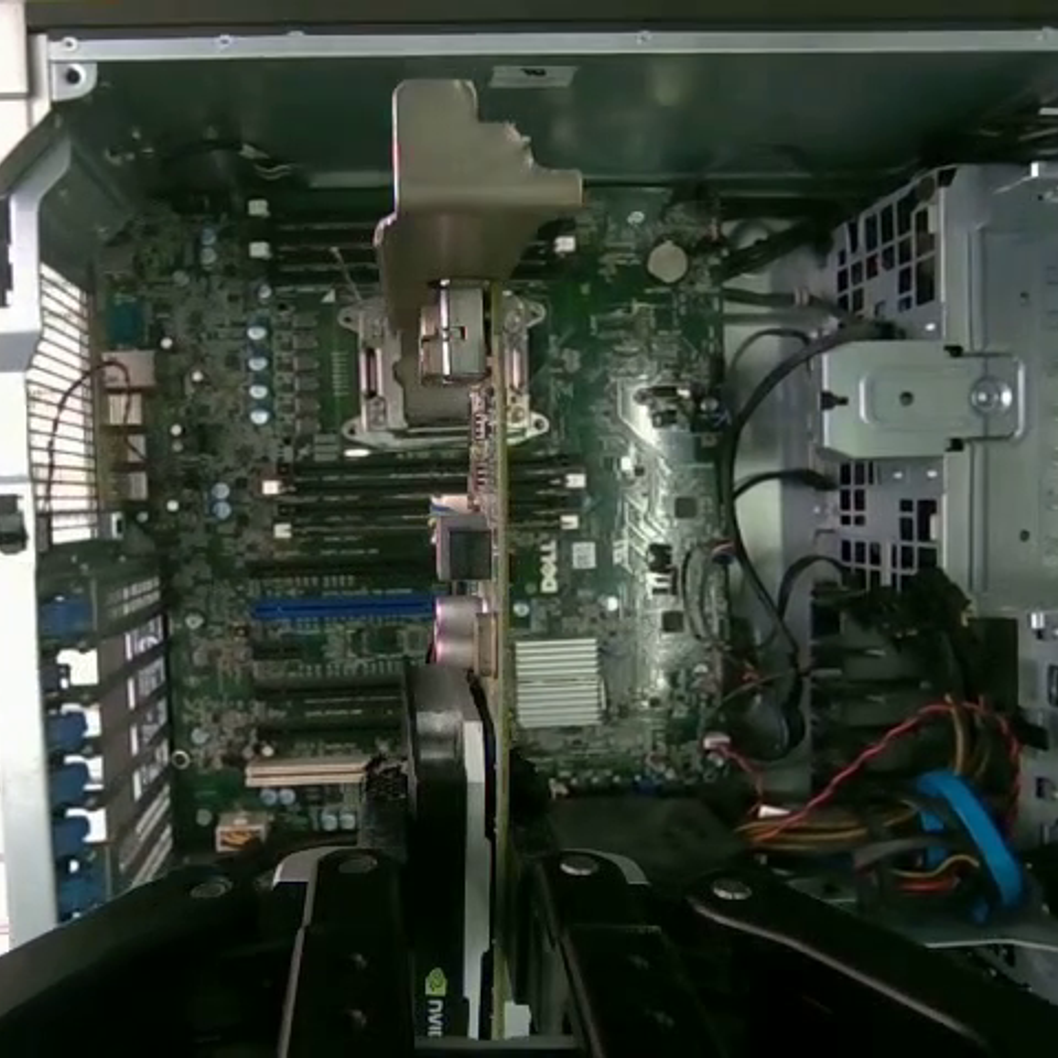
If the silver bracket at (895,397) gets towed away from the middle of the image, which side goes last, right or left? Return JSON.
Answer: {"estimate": "left"}
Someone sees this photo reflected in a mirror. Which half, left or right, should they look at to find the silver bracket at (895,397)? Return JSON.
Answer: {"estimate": "left"}
